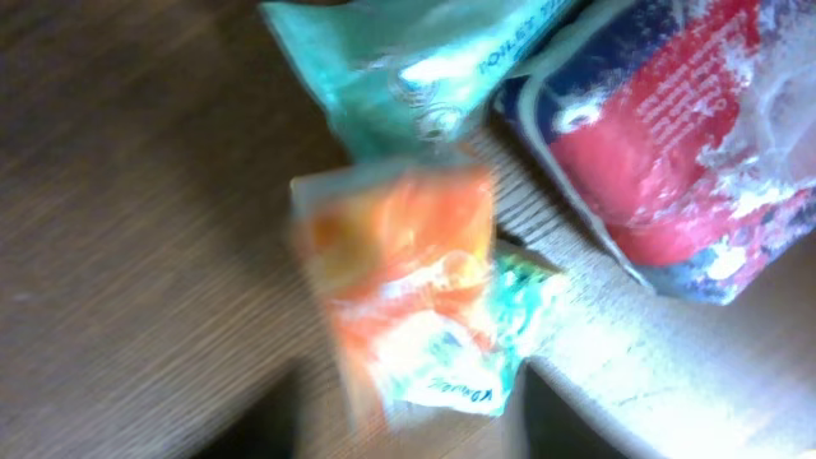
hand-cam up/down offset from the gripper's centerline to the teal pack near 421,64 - up 6 cm
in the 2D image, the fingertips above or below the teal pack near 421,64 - below
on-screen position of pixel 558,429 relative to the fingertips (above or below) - below
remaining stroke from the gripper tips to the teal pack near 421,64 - 5 cm
